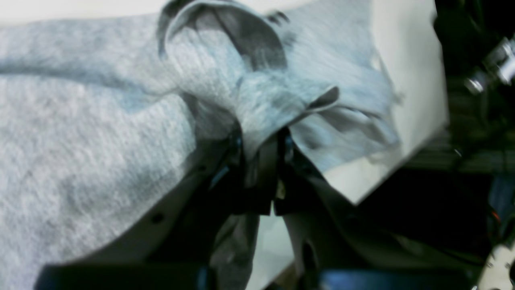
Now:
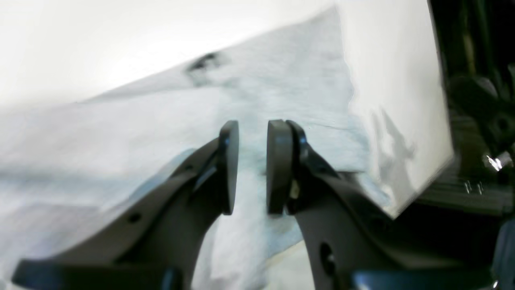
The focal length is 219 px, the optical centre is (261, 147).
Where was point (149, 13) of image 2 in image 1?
out of view
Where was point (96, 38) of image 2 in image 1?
out of view
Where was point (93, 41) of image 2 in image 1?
out of view
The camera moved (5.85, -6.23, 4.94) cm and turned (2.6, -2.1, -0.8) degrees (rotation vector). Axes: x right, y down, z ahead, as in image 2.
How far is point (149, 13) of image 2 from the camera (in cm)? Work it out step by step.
Same point in image 1: out of view, so can't triangulate
Depth by eye ≈ 18.8 cm
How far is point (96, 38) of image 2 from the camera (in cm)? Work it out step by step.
Same point in image 1: out of view, so can't triangulate
Depth by eye ≈ 16.8 cm
